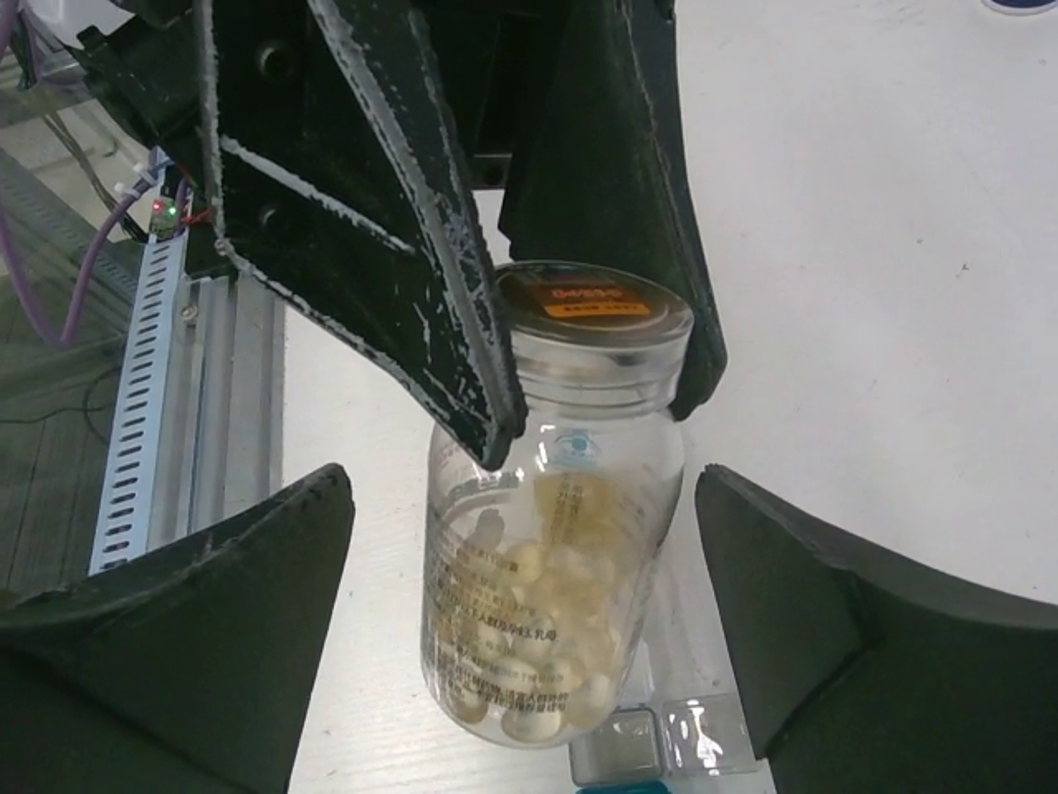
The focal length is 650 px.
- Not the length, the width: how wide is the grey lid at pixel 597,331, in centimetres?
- 2.9 centimetres
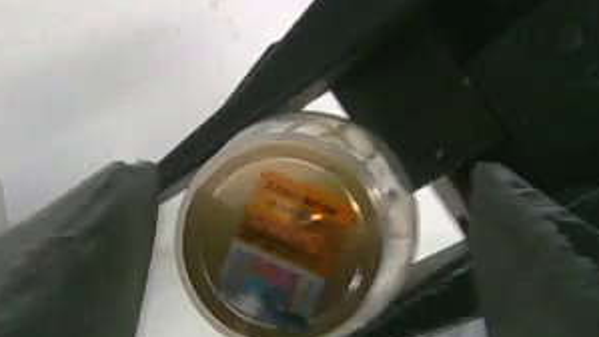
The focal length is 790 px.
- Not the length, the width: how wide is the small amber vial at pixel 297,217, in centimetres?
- 4.6 centimetres
